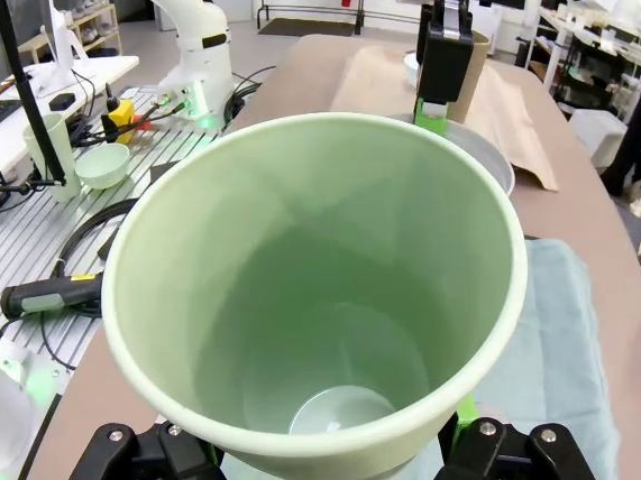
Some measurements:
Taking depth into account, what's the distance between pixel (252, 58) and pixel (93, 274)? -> I'd say 119.1 inches.
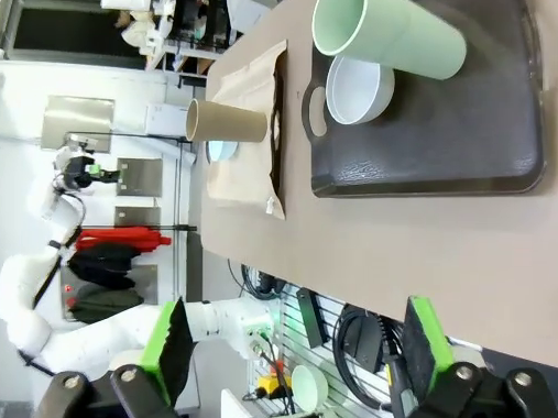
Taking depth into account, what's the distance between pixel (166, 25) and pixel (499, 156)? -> I'd say 121.9 inches.
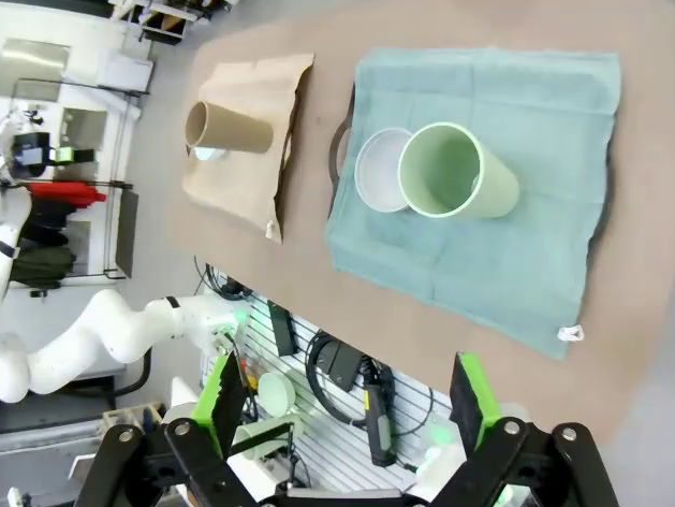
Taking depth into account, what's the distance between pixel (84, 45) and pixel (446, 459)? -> I'd say 173.5 inches.
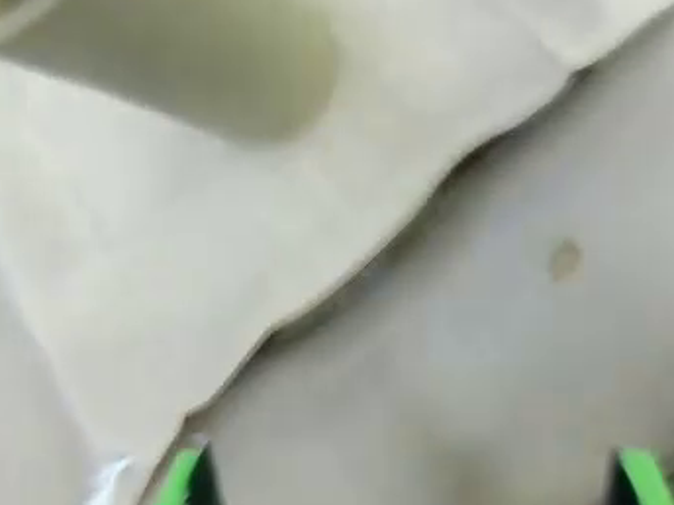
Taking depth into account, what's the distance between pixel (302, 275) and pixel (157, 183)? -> I'd say 3.8 inches.
